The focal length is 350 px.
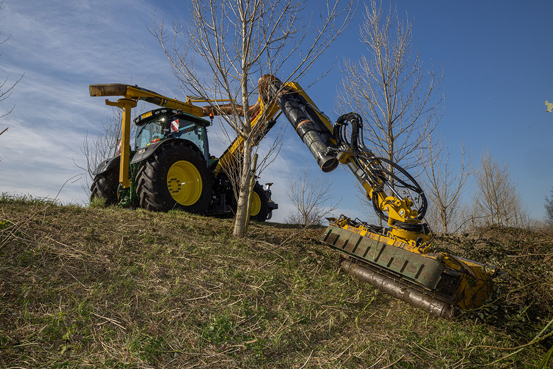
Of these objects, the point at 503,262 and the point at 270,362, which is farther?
the point at 503,262

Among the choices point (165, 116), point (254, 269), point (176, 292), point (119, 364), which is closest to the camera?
point (119, 364)

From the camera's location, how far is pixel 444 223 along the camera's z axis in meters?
10.9

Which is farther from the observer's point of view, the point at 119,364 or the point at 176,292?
the point at 176,292

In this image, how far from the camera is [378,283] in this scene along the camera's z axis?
471 centimetres

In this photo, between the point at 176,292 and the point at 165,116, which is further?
the point at 165,116

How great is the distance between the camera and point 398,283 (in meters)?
4.55

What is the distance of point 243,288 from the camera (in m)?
4.02

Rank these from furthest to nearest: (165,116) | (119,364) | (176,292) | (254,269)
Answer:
(165,116), (254,269), (176,292), (119,364)

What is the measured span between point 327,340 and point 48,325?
2.52 m

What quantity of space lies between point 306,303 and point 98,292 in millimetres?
2187

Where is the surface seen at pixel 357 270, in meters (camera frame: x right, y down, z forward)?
(1.16, 1.23, 5.03)

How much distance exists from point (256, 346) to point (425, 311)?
2216 millimetres

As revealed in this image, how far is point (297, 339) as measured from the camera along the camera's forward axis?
335 centimetres

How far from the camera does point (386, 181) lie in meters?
5.07

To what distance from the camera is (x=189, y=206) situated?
265 inches

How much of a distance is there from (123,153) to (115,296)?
12.4ft

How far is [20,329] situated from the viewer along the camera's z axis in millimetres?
2992

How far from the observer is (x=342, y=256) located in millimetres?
5496

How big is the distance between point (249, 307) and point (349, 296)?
1.43 m

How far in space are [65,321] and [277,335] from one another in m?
1.91

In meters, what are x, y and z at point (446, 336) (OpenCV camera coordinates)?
(1.82, 1.63, 3.77)

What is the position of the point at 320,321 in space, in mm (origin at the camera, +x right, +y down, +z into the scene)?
(468, 1443, 3723)
